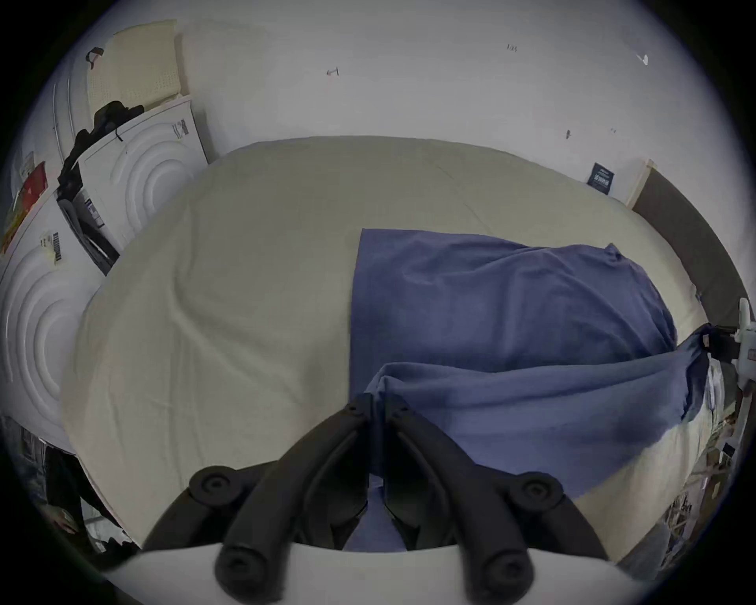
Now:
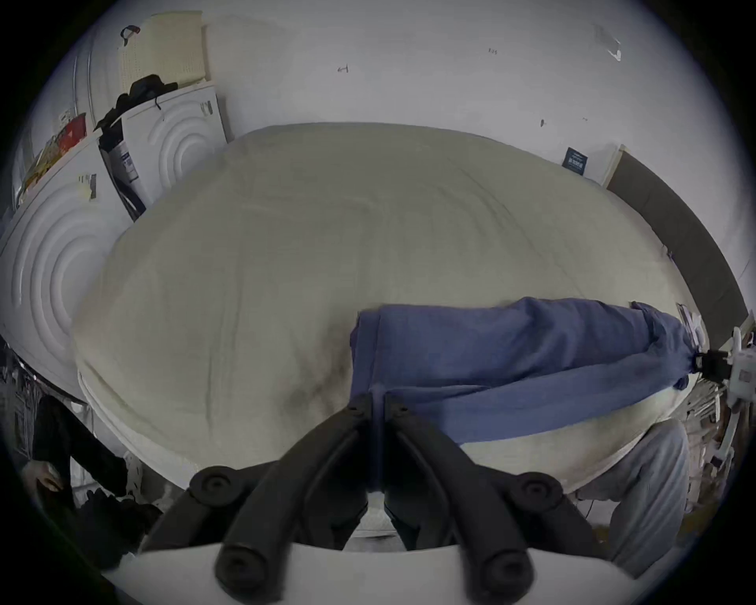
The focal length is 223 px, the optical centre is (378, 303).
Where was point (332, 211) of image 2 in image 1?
[270, 360]
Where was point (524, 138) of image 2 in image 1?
[547, 152]
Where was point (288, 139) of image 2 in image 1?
[260, 168]
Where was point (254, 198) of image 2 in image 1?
[186, 302]
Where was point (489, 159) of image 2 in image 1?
[515, 193]
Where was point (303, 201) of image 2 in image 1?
[236, 325]
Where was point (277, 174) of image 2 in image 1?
[221, 248]
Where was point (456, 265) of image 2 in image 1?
hidden
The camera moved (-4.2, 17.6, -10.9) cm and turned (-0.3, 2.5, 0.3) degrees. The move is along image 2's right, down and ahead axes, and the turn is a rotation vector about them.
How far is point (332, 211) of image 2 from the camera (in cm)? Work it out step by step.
Match in image 1: (270, 360)
Lens distortion: too large to triangulate
Estimated depth ~ 28.7 cm
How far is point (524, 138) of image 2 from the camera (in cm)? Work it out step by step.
Match in image 1: (547, 152)
Lens distortion: too large to triangulate
Estimated depth ~ 76.6 cm
